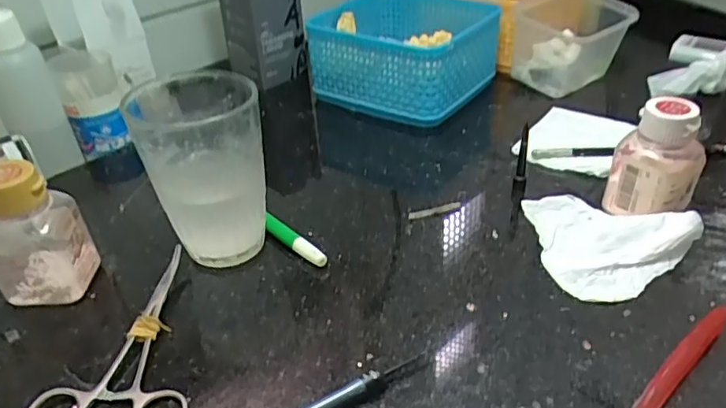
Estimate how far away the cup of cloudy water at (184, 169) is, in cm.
32.4
